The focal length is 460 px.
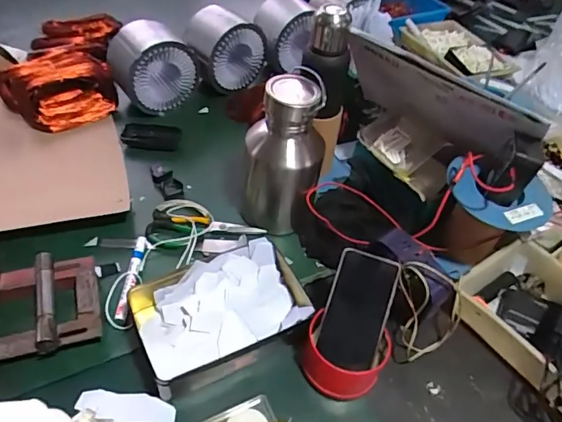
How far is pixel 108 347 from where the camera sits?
0.610m

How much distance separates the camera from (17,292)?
0.634 m

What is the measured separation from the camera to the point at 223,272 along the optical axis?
2.137 feet

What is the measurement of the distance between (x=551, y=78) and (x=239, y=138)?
30.72 inches

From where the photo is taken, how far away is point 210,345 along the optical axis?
60.5 centimetres

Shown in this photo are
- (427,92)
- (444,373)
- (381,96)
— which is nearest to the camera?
(444,373)

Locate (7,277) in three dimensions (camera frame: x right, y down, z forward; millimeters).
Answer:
(-380, 92, 637)

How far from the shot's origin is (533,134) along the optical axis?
63.0cm

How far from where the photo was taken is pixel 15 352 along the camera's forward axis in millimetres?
575

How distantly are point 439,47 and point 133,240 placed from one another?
880mm

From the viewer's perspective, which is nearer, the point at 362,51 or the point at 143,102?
the point at 362,51

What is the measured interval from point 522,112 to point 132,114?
2.298 ft

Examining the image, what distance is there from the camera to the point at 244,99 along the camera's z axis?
0.999 meters

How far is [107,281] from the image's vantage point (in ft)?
2.231

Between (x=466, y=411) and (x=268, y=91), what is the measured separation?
494 mm

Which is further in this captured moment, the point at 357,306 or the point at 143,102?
the point at 143,102

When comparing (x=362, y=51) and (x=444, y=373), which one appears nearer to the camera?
(x=444, y=373)

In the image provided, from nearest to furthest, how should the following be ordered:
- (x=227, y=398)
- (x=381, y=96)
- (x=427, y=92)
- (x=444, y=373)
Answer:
(x=227, y=398) → (x=444, y=373) → (x=427, y=92) → (x=381, y=96)

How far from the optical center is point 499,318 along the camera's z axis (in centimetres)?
66.1

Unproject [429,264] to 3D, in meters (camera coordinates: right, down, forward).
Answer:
(0.196, 0.071, 0.619)

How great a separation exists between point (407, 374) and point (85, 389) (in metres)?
0.420

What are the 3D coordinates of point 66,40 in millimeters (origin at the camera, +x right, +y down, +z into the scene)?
(-499, -398, 1071)

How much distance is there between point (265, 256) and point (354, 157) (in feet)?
0.997
